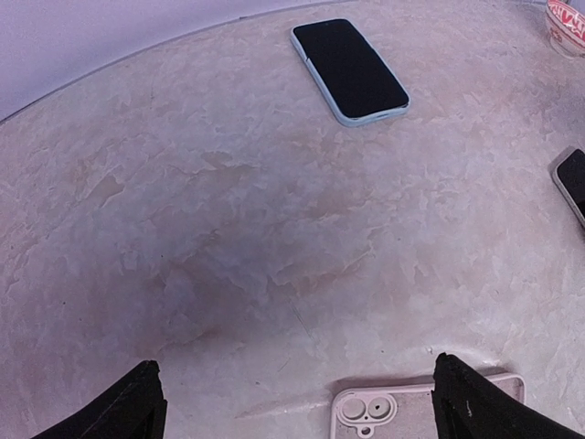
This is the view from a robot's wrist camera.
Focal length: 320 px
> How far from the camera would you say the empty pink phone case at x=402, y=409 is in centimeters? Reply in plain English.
The range from the camera to the empty pink phone case at x=402, y=409 is 19.1 centimetres.
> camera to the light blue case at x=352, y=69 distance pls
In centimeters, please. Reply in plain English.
The picture puts the light blue case at x=352, y=69 at a depth of 28.9 centimetres.
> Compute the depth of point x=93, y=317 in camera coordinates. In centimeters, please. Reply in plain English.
The picture puts point x=93, y=317 at a depth of 22.4 centimetres.
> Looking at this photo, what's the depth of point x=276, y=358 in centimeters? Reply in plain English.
Relative to the camera, point x=276, y=358 sits at a depth of 21.1 centimetres.
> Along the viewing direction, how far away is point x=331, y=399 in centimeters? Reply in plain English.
The depth of point x=331, y=399 is 19.8 centimetres.
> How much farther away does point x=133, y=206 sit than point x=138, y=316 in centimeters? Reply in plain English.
The depth gap between point x=138, y=316 and the farther point x=133, y=206 is 3.5 centimetres.
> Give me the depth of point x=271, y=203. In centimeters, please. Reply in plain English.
Point x=271, y=203 lies at roughly 25.4 centimetres from the camera.
